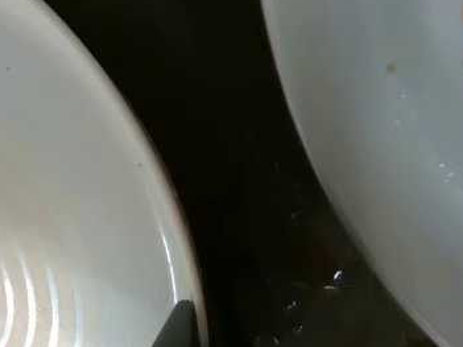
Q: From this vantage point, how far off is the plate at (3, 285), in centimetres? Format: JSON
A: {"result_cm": 11.8}
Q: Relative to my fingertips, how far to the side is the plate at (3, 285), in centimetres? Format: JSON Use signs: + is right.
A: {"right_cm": -5.5}
